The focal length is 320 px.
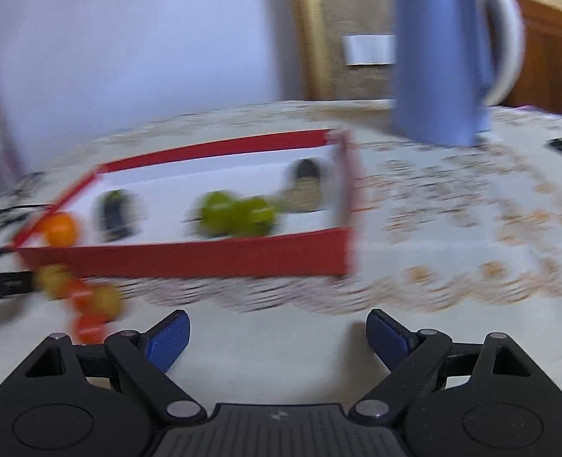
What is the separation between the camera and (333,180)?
11.68 inches

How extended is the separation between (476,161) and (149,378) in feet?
1.216

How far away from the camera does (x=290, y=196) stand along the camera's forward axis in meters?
0.250

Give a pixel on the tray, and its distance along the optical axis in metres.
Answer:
(196, 258), 0.196 metres

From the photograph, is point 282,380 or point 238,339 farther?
point 238,339

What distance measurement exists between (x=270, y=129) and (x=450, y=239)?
0.358 m

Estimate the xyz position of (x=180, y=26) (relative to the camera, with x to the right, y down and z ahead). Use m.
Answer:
(-0.307, -0.628, 0.823)

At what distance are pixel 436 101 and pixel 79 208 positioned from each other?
45.1cm

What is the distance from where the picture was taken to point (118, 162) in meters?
0.374

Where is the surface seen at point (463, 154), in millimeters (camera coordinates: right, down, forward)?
(214, -88, 329)

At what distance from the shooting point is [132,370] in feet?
0.222

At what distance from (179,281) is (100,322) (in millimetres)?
63

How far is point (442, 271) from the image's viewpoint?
18.3 cm

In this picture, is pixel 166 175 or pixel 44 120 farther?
pixel 44 120

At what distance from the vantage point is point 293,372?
143mm

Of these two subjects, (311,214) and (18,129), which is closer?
(311,214)

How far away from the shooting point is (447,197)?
0.253 m

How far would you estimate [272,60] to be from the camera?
2.907 feet
